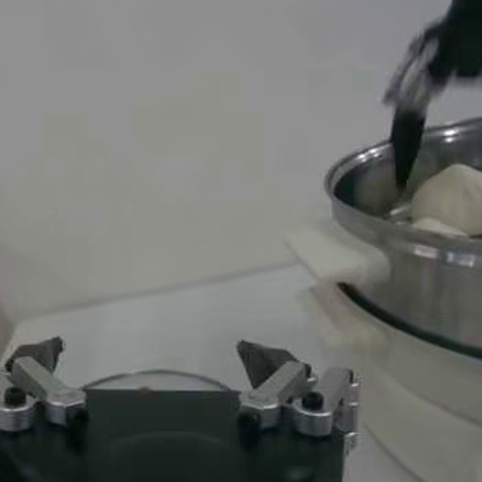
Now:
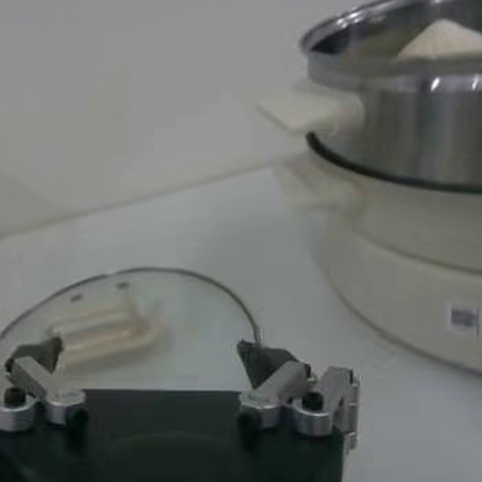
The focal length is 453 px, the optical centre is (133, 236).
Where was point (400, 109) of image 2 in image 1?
[421, 270]
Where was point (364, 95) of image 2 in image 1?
[388, 252]
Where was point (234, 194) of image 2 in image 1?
[254, 292]
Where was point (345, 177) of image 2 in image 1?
[368, 320]
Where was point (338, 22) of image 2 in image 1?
[359, 157]
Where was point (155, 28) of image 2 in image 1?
[184, 134]
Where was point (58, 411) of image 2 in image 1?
on the gripper
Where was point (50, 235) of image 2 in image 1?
[72, 322]
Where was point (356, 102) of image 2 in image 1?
[381, 259]
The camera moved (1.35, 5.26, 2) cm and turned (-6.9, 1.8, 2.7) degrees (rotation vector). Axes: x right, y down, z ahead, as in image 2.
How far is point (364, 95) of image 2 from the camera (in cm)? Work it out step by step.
In image 1: (388, 252)
Lens distortion: small
Corrected for the turn = (388, 252) rotated by (6.9, -1.8, -2.7) degrees = (370, 186)
Parallax in y = 186 - 95 = 91 px
Pixels from centre = 186 - 236 = -50 px
Depth = (focal length * move down - pixels from centre * move ahead) / parallax = (453 * 5.26 - (-50) * 2) / 91 = (2382.78 - (-100)) / 91 = 2482.78 / 91 = 27.3 cm
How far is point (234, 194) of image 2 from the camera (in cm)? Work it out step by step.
In image 1: (254, 292)
Lens distortion: small
Corrected for the turn = (254, 292) rotated by (6.9, -1.8, -2.7) degrees = (239, 232)
Parallax in y = 232 - 194 = 38 px
Pixels from centre = 232 - 236 = -4 px
Depth = (focal length * move down - pixels from centre * move ahead) / parallax = (453 * 5.26 - (-4) * 2) / 38 = (2382.78 - (-8)) / 38 = 2390.78 / 38 = 62.9 cm
